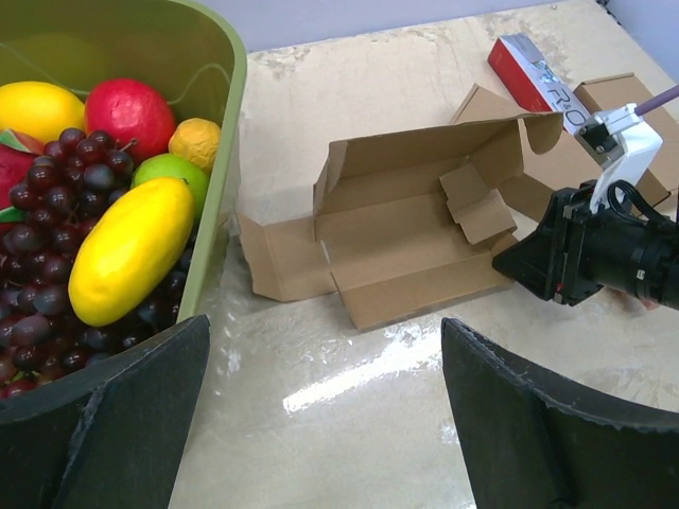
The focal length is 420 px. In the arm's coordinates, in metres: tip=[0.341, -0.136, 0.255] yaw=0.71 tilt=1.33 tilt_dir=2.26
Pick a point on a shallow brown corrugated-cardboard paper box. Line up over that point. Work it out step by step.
Shallow brown corrugated-cardboard paper box: pixel (408, 239)
Going straight down, the gripper lands at: (306, 415)
Error right in the picture ≈ 0.103 m
Error up in the picture ≈ 0.182 m
Picture right, in the arm's axes = (cos(yaw), sin(yaw)) = (cos(0.71), sin(0.71)) = (0.758, 0.652)
Picture up, in the arm's axes = (-sin(yaw), cos(yaw)) = (-0.652, 0.758)
Move = error right · picture right + error up · picture up = 0.103 · (0.758, 0.652) + 0.182 · (-0.652, 0.758) = (-0.041, 0.205) m
New position = tip + move = (0.341, -0.136) + (-0.041, 0.205) = (0.300, 0.069) m
Distance to move = √((-0.041)² + 0.205²) = 0.209 m
Lined up already (within 0.02 m)? 0.209 ≥ 0.02, so no
